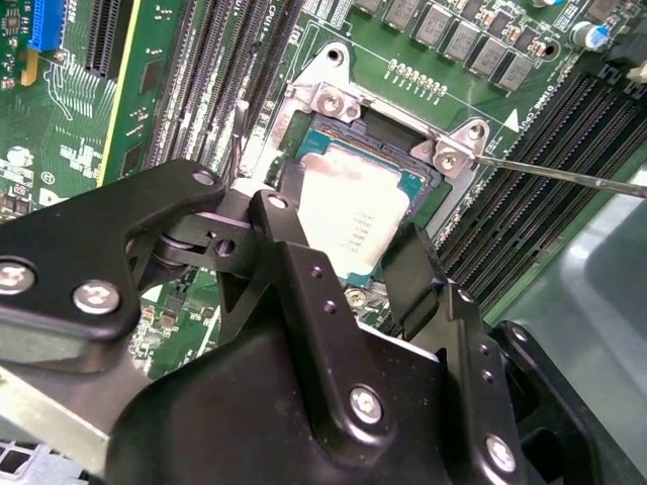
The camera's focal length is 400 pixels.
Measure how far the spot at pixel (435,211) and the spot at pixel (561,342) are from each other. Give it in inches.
2.8
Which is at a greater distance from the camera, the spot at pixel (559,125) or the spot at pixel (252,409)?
spot at pixel (559,125)
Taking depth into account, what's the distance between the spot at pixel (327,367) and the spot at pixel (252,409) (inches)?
0.5
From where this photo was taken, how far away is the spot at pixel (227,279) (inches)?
4.7
